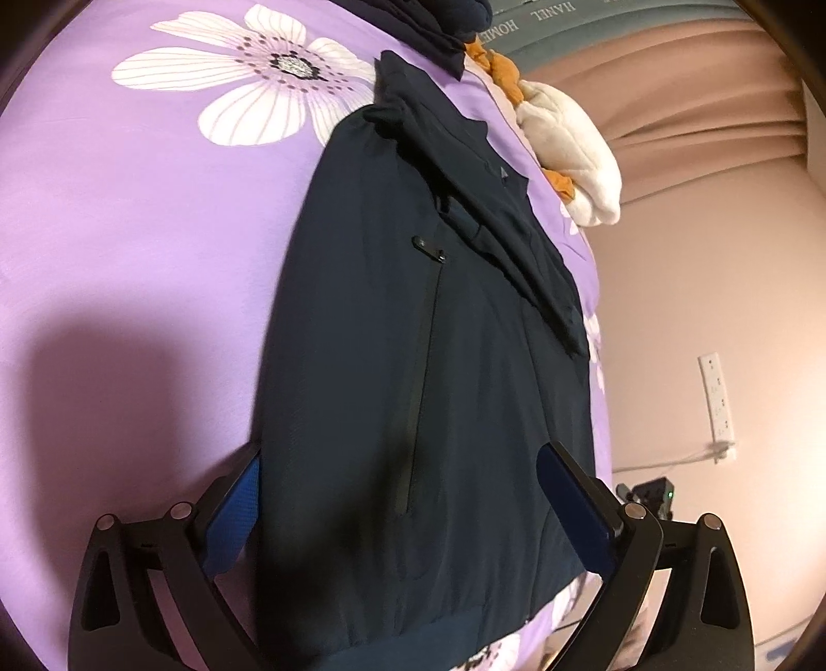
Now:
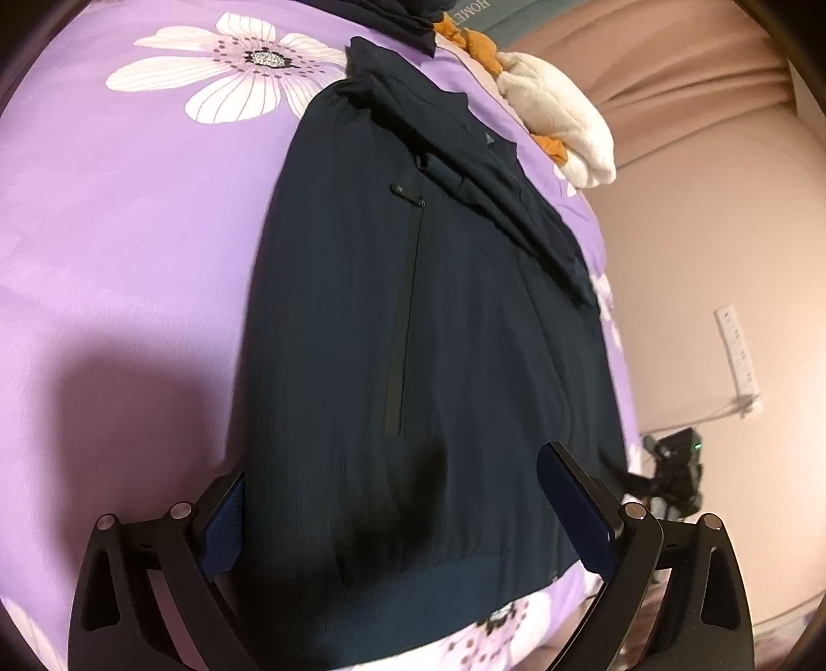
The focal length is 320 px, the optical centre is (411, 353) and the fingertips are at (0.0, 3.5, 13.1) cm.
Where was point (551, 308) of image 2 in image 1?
[547, 359]
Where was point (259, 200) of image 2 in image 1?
[278, 243]
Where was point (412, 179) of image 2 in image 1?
[434, 228]
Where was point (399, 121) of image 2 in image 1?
[425, 157]
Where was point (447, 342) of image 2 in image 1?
[456, 413]
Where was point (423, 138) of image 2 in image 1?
[446, 178]
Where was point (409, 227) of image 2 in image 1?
[428, 283]
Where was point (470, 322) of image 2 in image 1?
[477, 390]
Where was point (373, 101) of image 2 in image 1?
[401, 132]
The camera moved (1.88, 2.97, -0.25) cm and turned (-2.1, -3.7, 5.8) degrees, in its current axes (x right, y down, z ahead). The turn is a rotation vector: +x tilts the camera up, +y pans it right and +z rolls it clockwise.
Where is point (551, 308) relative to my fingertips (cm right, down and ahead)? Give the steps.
Match in image 1: (547, 359)
Lens distortion: too large to triangulate
Depth by eye: about 32.7 cm
Right of the camera: about 15.5 cm
Down from the camera: about -4.9 cm
Offset = (right, down, depth) - fingertips = (15.5, -4.9, 32.7) - (0.0, 3.5, 13.1) = (15.5, -8.4, 19.6) cm
Between the fingers? no
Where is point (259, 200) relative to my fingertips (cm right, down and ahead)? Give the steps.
Match in image 1: (278, 243)
Lens distortion: too large to triangulate
Depth by eye: about 12.5 cm
Right of the camera: about -7.1 cm
Down from the camera: about -7.2 cm
Offset = (right, down, depth) - fingertips = (-7.1, -7.2, 12.5) - (0.0, 3.5, 13.1) = (-7.1, -10.7, -0.6) cm
Between the fingers? no
